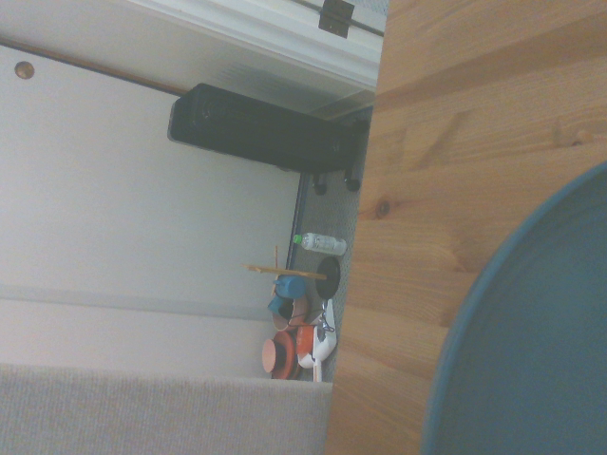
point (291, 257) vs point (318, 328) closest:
point (318, 328)
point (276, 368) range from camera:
2.2 metres
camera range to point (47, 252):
2.0 metres
